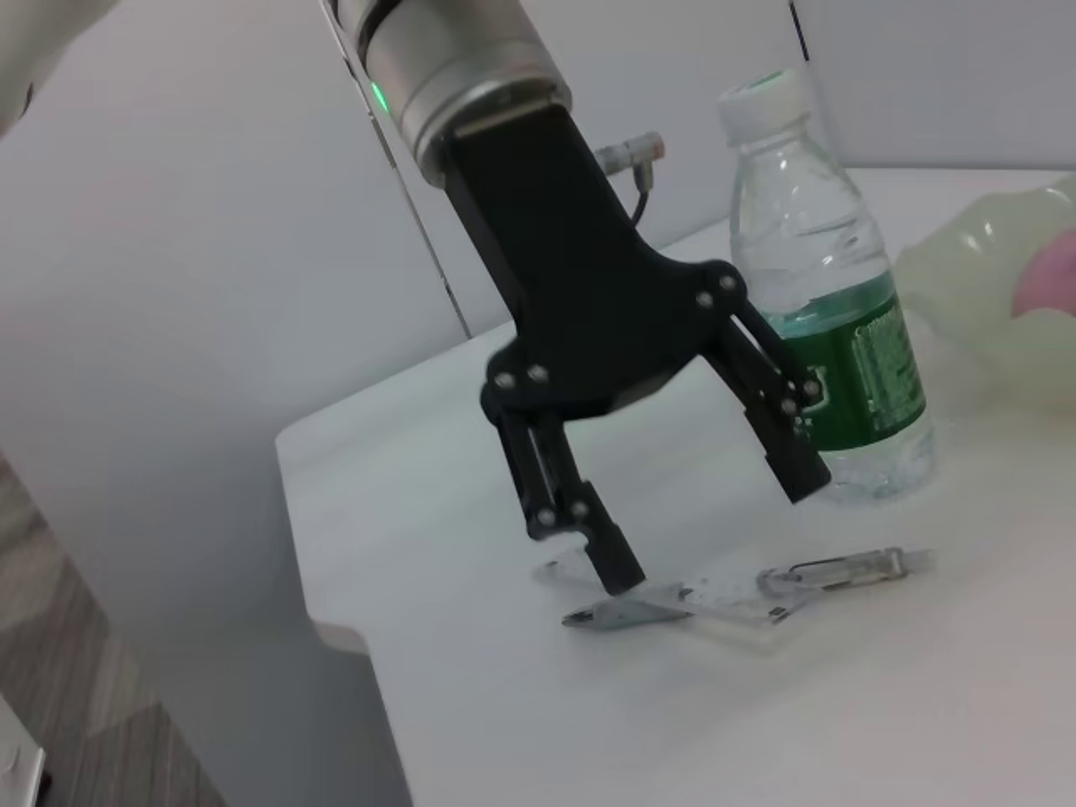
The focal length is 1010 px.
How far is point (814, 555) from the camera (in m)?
0.418
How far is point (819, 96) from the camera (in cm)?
100.4
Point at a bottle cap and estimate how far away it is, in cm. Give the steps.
Pixel: (767, 105)
Opposite edges: (722, 124), (803, 92)
Size in the image = √((803 − 722)² + (124 − 92)²) = 87 px
Physical size ≈ 3.2 cm
Depth = focal length × physical size / size in the image = 1010 × 3.2 / 87 = 37.1 cm
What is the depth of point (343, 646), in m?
0.528
